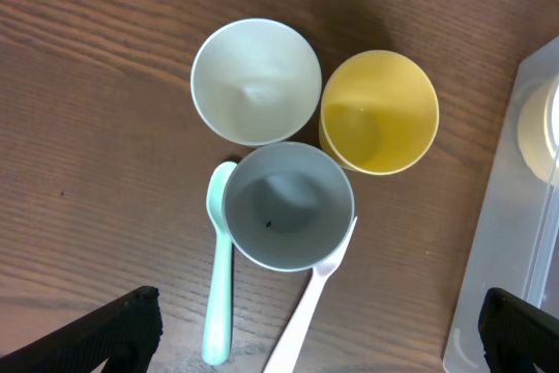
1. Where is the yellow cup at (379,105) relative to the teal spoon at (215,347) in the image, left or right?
Right.
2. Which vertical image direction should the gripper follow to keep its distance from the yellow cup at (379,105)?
Down.
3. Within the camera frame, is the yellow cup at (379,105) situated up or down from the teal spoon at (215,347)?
Up.
